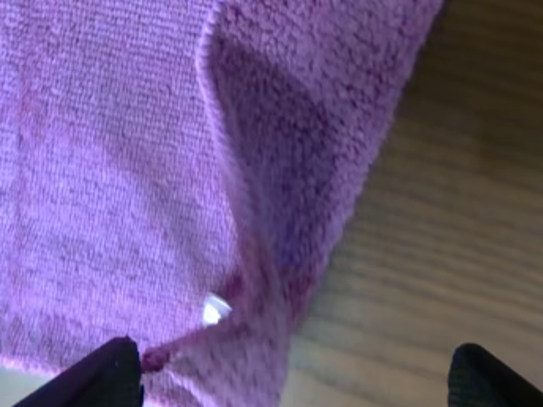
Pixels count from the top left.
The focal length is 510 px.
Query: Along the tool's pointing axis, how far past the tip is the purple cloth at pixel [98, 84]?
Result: 6.0 centimeters more.
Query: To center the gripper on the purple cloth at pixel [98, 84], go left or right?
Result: From what I can see, left.
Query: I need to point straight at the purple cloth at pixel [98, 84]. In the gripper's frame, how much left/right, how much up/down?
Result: It's 5.0 centimeters to the left and 4.2 centimeters up.
